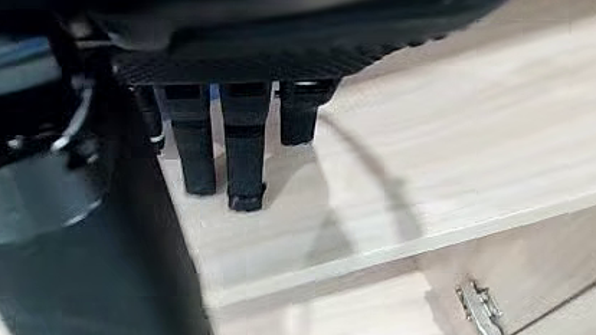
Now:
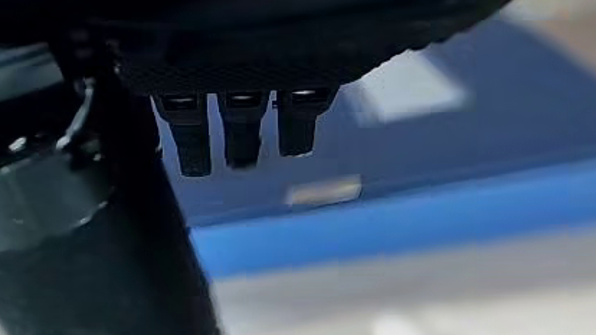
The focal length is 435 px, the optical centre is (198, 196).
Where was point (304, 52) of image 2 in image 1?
on the gripper
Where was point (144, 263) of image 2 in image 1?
on the gripper
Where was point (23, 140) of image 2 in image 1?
on the gripper
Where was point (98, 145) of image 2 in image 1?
on the gripper
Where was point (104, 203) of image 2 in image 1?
on the gripper
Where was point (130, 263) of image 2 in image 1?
on the gripper
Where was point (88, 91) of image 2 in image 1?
on the gripper
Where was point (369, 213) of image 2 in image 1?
hidden
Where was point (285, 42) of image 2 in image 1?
on the gripper
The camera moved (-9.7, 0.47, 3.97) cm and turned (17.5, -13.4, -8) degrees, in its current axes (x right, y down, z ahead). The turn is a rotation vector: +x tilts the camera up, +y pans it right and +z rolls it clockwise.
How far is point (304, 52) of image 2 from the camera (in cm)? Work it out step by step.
Same point in image 1: it moves with the camera, so can't triangulate
Depth by eye ≈ 6.3 cm
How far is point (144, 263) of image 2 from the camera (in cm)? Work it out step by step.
Same point in image 1: it moves with the camera, so can't triangulate
Depth by eye ≈ 6.6 cm
